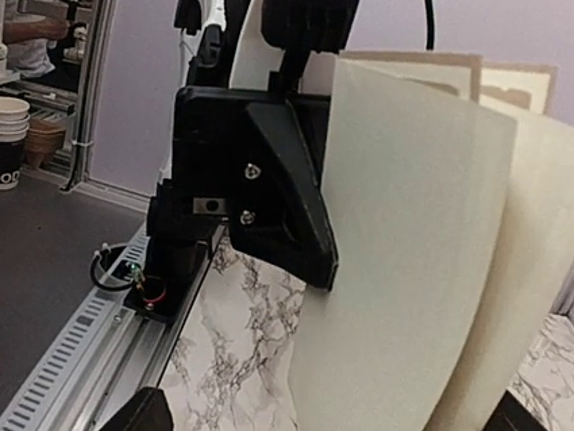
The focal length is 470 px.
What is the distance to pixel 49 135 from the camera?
2.598ft

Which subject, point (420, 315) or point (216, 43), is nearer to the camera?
point (420, 315)

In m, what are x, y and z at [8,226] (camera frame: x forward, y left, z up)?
(0.625, 0.424, -0.024)

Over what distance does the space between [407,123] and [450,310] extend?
39 mm

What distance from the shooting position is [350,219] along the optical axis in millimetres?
127

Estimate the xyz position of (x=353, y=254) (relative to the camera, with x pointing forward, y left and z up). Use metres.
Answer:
(0.125, -0.018, -0.011)

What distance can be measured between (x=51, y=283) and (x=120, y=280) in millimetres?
96

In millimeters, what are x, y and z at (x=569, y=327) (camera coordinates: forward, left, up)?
(790, -554, -234)

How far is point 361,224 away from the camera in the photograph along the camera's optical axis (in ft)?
0.392

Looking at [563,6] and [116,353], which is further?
[563,6]

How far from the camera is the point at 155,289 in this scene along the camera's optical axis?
588 millimetres

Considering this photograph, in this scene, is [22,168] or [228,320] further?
[22,168]

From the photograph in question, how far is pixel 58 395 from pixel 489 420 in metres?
0.447

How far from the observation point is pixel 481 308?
72 millimetres

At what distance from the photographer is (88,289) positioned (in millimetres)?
566

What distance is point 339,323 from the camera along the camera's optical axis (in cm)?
13.2

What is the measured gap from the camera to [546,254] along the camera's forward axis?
0.061 metres

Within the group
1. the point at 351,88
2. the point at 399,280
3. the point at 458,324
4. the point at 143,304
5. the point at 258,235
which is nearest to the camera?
the point at 458,324

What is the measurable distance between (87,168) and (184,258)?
34.7 centimetres

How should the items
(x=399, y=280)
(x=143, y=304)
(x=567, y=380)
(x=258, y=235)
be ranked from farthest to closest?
1. (x=567, y=380)
2. (x=143, y=304)
3. (x=258, y=235)
4. (x=399, y=280)

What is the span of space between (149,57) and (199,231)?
0.346m

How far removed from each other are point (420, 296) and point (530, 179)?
32 millimetres

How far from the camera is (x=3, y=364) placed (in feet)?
1.351
